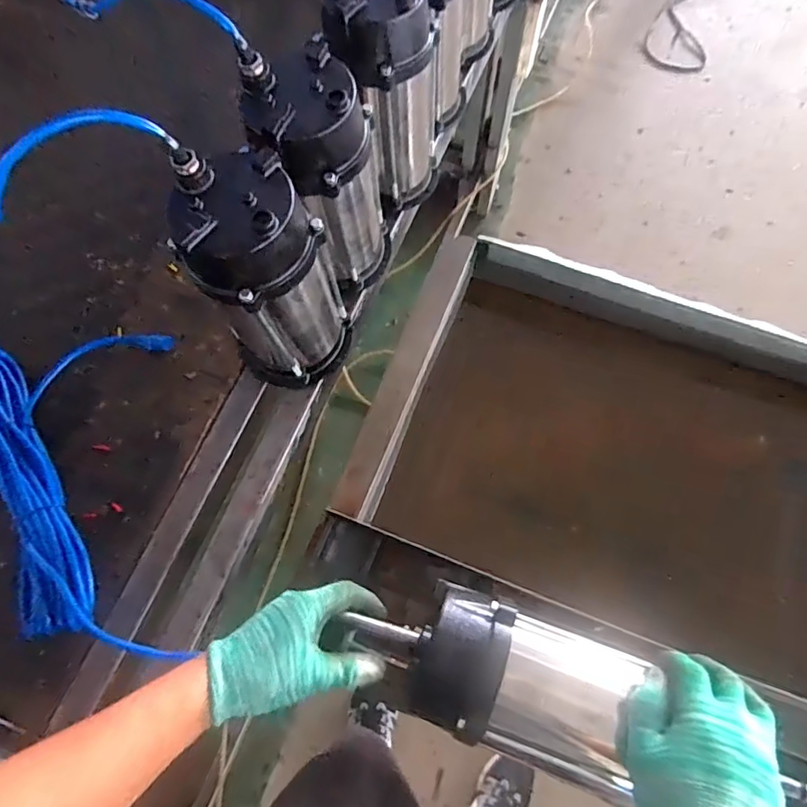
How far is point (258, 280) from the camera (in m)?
0.510
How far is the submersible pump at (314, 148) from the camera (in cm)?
60.0
